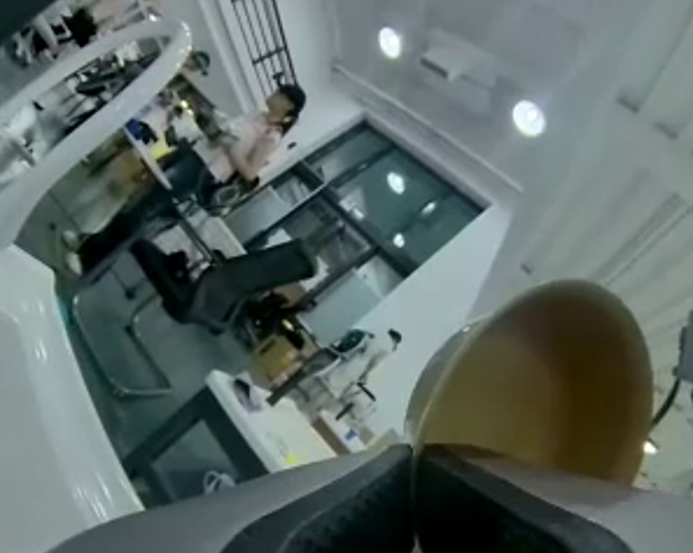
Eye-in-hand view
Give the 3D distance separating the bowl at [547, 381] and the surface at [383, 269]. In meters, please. 5.2 m
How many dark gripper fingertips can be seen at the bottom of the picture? Two fingertips.
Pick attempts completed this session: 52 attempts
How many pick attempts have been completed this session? 52 attempts have been completed this session.
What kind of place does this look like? It looks like an indoor office or lab workspace with desks and chairs.
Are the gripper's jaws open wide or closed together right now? The gripper's jaws are closed together.
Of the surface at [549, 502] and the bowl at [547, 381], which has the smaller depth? the surface at [549, 502]
